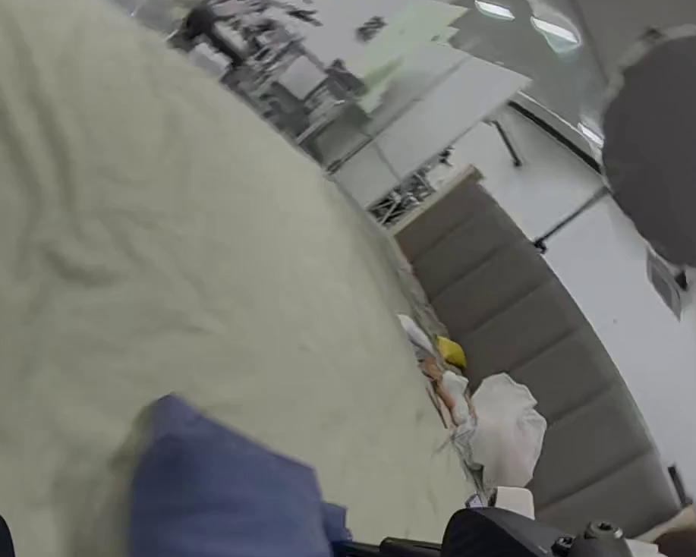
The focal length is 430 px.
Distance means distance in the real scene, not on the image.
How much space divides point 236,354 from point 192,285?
7.3 cm

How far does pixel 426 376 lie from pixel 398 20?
4.553 metres

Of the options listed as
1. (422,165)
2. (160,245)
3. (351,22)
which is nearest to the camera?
(160,245)

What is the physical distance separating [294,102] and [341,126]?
107.4 centimetres

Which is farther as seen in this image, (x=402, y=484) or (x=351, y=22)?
(x=351, y=22)

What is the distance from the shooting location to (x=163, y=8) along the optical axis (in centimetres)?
381.1

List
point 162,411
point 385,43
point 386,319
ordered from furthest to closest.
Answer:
point 385,43
point 386,319
point 162,411

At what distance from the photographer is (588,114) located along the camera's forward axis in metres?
7.205

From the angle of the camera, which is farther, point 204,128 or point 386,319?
point 386,319

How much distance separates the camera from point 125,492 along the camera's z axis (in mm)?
185

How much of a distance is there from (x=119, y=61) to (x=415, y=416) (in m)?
0.724

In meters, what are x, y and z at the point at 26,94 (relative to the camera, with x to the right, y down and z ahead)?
(-0.295, -0.189, 0.309)

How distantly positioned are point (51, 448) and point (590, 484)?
97.3 cm

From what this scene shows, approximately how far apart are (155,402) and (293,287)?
1.012ft

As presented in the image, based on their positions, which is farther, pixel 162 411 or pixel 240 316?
pixel 240 316

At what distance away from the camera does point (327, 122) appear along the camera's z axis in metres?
4.513

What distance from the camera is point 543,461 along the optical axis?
0.860 m

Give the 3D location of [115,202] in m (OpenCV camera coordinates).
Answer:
(-0.198, -0.070, 0.332)

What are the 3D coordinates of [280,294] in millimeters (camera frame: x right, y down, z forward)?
(-78, 18, 496)

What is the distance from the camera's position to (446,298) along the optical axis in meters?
1.233

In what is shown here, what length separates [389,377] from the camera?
0.645m

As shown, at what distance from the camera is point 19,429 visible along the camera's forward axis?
15.3 centimetres

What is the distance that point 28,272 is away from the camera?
21.1 centimetres
